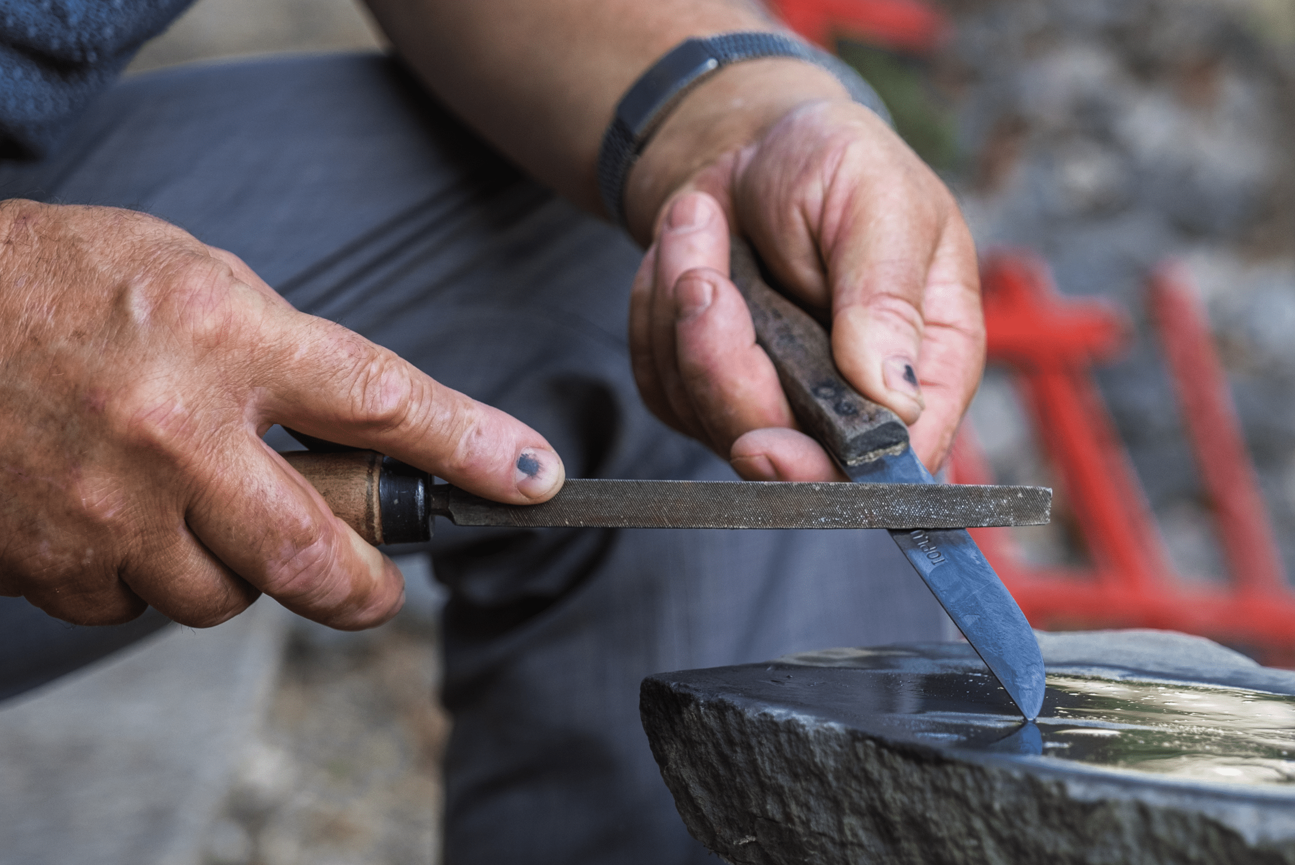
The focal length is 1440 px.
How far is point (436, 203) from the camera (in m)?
0.463
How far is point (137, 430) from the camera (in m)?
0.292
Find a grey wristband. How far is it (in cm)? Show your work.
Pixel: (681, 82)
Edge pixels: (599, 149), (816, 48)
Size in the image = sqrt((816 - 599)**2 + (149 - 48)**2) = 239 px
Real size ~ 7.0 cm
Distance from the camera = focal length * real size / size in the image = 1440 * 7.0 / 239 = 42.2 cm
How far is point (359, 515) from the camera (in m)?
0.319
